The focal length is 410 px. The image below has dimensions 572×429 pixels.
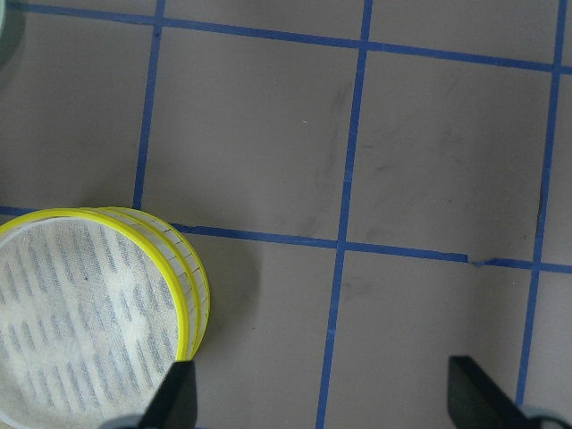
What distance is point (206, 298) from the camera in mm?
463

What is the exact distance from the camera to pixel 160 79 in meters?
0.482

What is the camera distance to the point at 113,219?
1.198 feet

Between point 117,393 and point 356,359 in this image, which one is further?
point 356,359

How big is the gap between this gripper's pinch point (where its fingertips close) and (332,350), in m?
0.350

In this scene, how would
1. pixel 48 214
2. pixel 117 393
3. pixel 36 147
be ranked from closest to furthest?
pixel 48 214, pixel 117 393, pixel 36 147

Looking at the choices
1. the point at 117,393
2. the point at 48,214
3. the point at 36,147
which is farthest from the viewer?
the point at 36,147

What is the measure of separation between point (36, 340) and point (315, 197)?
32.2cm

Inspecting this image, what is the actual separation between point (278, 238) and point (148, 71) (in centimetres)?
24.6

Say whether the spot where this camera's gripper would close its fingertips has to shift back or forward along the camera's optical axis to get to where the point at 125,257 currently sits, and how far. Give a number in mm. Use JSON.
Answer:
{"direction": "forward", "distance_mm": 236}

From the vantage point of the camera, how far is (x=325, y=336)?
0.490 meters

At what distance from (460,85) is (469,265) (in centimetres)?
21.5

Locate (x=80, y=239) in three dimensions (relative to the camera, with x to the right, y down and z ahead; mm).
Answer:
(-201, 27, 394)

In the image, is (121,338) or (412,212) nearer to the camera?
(121,338)

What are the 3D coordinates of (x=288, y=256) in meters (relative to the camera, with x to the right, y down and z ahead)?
(-0.004, 0.053, 0.488)

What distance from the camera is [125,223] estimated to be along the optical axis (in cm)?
37.1

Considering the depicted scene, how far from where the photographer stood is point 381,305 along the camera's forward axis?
0.492 meters

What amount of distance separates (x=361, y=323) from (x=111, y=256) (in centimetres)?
28.8

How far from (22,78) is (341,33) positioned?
37.6cm

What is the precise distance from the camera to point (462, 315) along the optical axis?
494mm

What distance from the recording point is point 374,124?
48.8 centimetres

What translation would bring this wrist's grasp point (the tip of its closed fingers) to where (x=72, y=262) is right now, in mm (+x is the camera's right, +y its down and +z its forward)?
(-220, -12, 236)

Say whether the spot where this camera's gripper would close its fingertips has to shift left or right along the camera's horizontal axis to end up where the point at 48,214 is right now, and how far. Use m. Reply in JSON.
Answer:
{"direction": "left", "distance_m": 0.222}

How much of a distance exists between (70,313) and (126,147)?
7.66 inches

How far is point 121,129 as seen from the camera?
0.482 metres

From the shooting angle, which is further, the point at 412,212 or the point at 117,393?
the point at 412,212

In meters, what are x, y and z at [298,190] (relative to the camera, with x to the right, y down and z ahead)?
(0.009, -0.025, 0.487)
